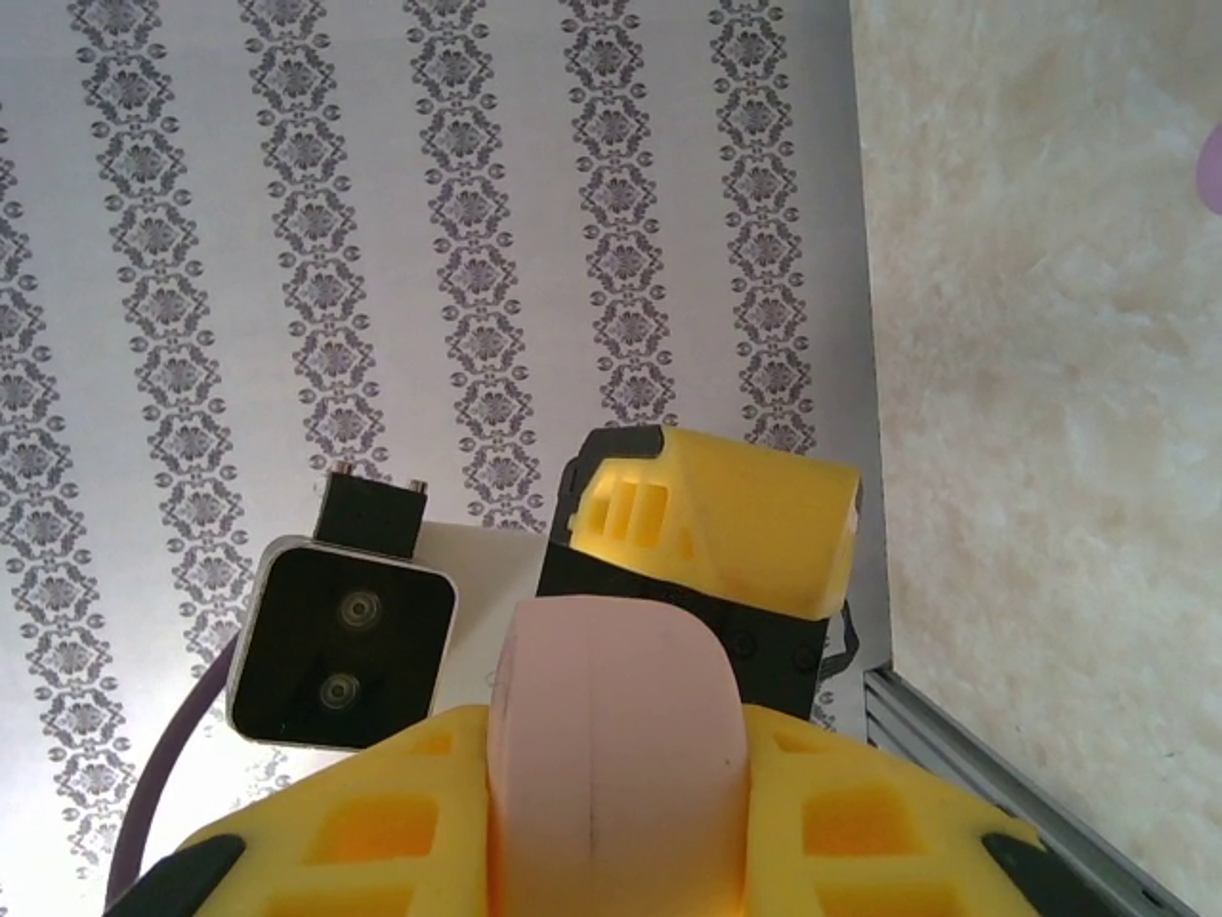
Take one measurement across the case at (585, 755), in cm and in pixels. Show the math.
True size ≈ 2.6 cm
Endpoints: (490, 758), (745, 752)
Size in the image = √((745 − 490)² + (758 − 752)²) = 255 px
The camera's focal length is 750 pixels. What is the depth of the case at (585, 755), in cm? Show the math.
Depth = focal length × true size / size in the image = 750 × 2.6 / 255 = 7.6 cm
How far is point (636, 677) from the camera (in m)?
0.081
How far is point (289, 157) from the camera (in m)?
0.652
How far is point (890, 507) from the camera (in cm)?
66.4
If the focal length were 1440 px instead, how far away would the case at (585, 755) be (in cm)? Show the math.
Depth = focal length × true size / size in the image = 1440 × 2.6 / 255 = 14.7 cm
